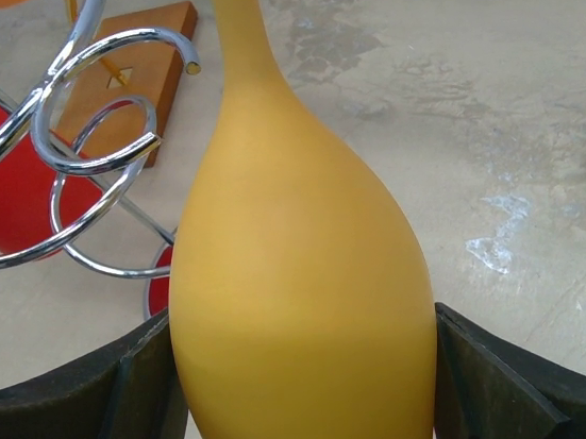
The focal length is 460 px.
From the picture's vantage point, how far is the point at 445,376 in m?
0.11

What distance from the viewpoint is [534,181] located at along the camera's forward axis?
31.5cm

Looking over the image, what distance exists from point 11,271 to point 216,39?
1.016 ft

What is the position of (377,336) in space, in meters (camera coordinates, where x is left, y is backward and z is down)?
(-0.017, -0.092, 0.023)

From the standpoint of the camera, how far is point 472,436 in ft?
0.31

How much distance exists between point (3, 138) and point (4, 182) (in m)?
0.17

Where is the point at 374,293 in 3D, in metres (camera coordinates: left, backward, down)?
(-0.017, -0.092, 0.015)

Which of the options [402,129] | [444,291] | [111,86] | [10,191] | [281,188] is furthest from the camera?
[111,86]

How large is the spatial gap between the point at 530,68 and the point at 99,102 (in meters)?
0.41

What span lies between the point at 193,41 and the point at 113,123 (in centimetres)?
13.5

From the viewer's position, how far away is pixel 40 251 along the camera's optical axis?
184 mm

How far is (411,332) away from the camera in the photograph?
0.10 metres

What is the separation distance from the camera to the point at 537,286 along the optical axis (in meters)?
0.28

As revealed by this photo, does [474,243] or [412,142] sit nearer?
[474,243]

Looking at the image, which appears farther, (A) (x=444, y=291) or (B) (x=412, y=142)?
(B) (x=412, y=142)

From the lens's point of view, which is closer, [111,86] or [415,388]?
[415,388]

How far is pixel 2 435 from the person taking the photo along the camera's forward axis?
0.209 ft

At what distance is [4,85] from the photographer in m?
0.60

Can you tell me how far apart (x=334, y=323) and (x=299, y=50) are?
41.2 cm

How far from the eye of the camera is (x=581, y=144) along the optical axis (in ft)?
1.04

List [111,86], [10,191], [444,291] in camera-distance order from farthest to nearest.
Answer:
1. [111,86]
2. [444,291]
3. [10,191]

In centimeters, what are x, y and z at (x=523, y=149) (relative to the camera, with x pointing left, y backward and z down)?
(-17.0, -32.9, -5.2)

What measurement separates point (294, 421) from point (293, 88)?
379 mm
